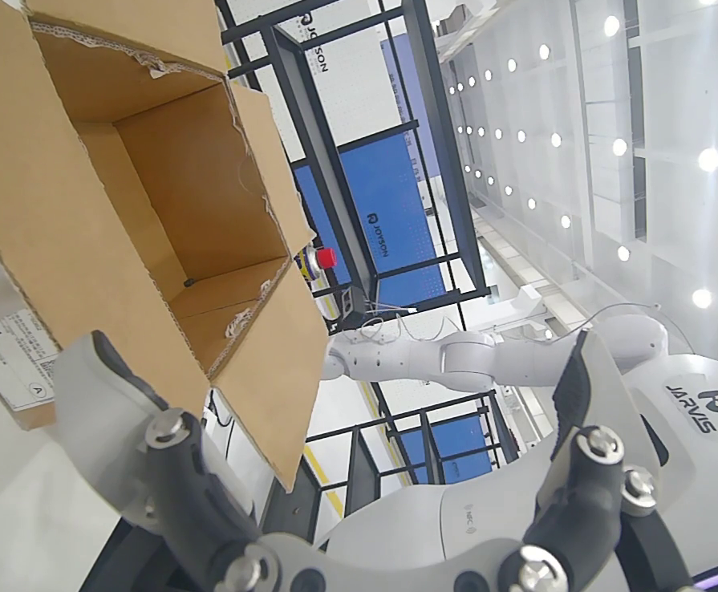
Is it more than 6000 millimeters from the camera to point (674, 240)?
no
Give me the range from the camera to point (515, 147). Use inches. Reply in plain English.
From the lens, point (515, 147) is about 247.2 inches away.
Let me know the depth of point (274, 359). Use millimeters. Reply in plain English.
The estimated depth of point (274, 359) from the camera is 380 millimeters.
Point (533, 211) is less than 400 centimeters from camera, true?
no
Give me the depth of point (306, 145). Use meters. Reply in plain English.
Point (306, 145) appears at a camera distance of 0.965 meters.
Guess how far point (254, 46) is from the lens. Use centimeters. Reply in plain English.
The range from the camera to point (254, 46) is 276.4 centimeters.
